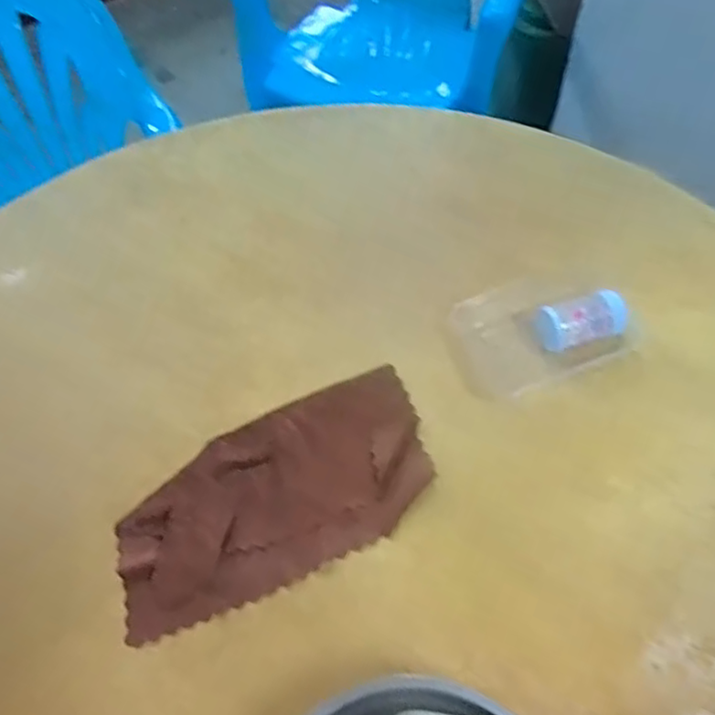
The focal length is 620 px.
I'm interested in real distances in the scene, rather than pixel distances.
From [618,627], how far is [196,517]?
369 millimetres

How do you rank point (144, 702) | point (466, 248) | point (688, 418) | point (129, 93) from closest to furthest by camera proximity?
point (144, 702), point (688, 418), point (466, 248), point (129, 93)

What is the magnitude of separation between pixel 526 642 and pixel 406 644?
97 mm

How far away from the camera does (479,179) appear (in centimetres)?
74.7

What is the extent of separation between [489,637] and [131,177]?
2.154 ft

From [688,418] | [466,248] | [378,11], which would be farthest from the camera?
[378,11]

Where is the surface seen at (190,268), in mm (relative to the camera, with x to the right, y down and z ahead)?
(-189, -101, 699)

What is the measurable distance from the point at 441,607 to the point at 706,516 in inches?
9.83

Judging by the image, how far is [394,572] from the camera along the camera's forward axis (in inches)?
20.88

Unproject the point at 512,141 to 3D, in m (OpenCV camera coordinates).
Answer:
(0.184, -0.257, 0.731)

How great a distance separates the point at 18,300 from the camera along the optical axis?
70.4 centimetres

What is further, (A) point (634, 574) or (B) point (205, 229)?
(B) point (205, 229)

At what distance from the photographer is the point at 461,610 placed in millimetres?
514

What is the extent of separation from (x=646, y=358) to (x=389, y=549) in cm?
30.7

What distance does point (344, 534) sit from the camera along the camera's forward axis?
1.783 feet

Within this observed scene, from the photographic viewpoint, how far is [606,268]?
24.94 inches

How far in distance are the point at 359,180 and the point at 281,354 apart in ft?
0.891

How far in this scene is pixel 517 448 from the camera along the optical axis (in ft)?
1.873

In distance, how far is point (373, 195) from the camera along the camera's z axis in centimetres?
77.6

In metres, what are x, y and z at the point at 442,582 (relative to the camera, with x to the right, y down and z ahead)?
(0.073, 0.192, 0.525)

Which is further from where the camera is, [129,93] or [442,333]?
[129,93]

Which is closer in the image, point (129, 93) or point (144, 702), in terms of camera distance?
point (144, 702)

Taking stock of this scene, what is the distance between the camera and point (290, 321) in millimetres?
668
